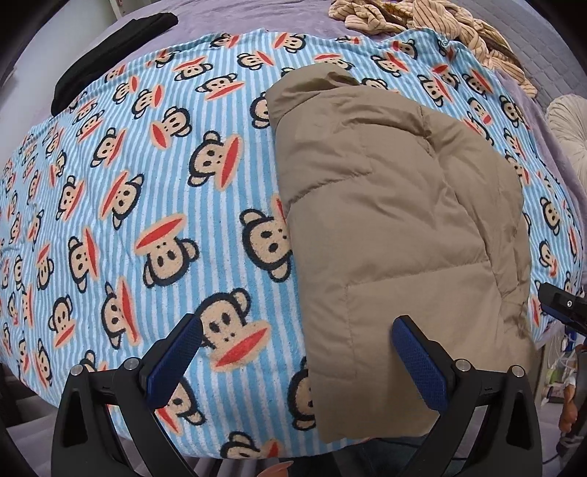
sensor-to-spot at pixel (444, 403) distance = 50 millimetres
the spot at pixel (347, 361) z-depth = 133 millimetres
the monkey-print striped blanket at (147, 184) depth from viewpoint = 241 millimetres
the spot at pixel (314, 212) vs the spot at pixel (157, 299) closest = The spot at pixel (314, 212)
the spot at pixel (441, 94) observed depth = 299 millimetres
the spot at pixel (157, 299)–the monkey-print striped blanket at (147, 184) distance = 151 millimetres
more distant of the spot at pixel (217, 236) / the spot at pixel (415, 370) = The spot at pixel (217, 236)
